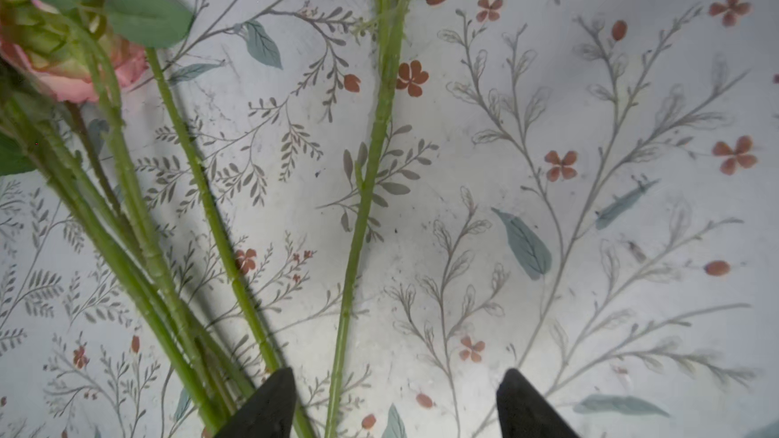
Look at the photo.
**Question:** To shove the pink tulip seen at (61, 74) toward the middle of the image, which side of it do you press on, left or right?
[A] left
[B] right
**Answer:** A

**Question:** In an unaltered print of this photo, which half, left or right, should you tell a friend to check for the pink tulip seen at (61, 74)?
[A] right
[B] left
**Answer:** B

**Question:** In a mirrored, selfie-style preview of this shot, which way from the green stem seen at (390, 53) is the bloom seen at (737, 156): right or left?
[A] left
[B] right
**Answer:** A

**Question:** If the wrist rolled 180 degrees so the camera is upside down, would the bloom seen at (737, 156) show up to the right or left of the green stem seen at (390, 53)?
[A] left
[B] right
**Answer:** A

